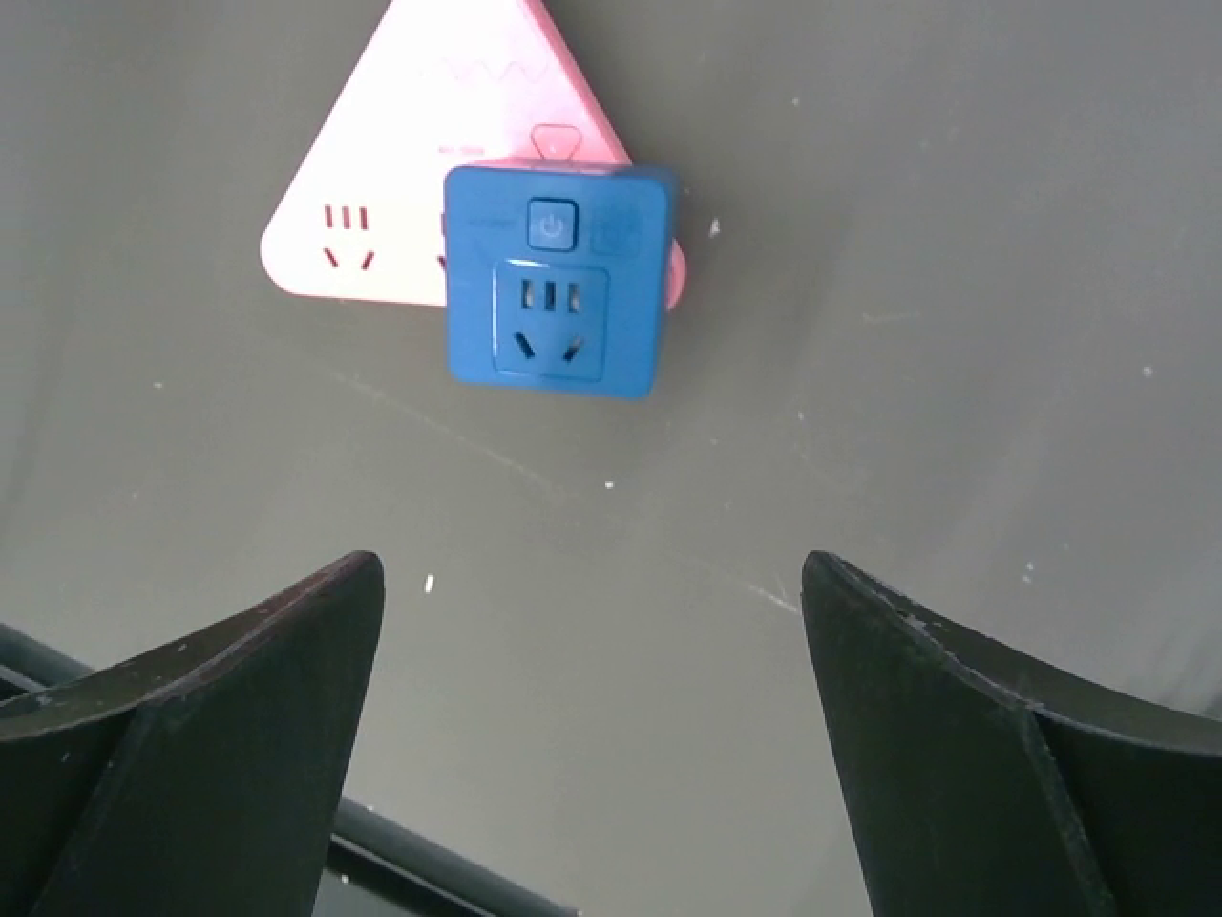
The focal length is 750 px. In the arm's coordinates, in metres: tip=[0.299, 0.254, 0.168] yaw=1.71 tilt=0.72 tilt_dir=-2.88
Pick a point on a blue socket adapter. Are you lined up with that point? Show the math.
Blue socket adapter: at (558, 276)
Going straight down, the gripper lands at: (634, 454)
Error right in the picture ≈ -0.017 m
Error up in the picture ≈ 0.061 m
Picture right, in the arm's axes = (cos(yaw), sin(yaw)) = (cos(1.71), sin(1.71)) = (-0.139, 0.990)
Picture up, in the arm's axes = (-sin(yaw), cos(yaw)) = (-0.990, -0.139)
Move = error right × picture right + error up × picture up = -0.017 × (-0.139, 0.990) + 0.061 × (-0.990, -0.139) = (-0.058, -0.025) m
Goal = tip + move = (0.299, 0.254) + (-0.058, -0.025) = (0.241, 0.229) m
Distance to move = √((-0.058)² + (-0.025)²) = 0.063 m
Lined up (within 0.02 m)? 0.063 ≥ 0.02, so no
